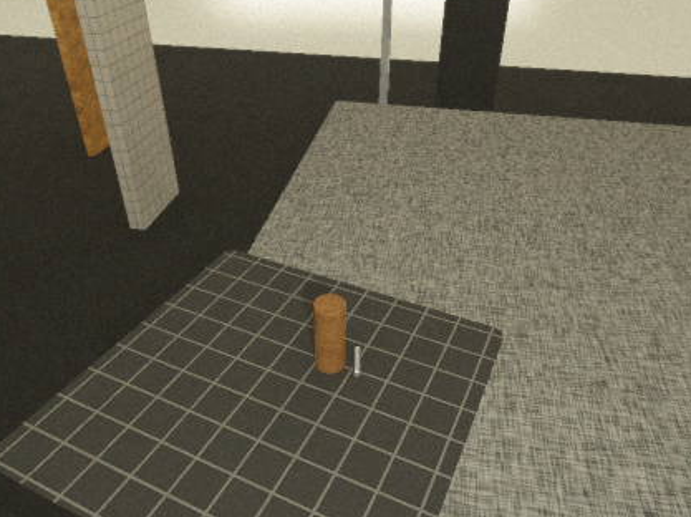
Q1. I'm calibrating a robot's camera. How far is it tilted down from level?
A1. approximately 35 deg

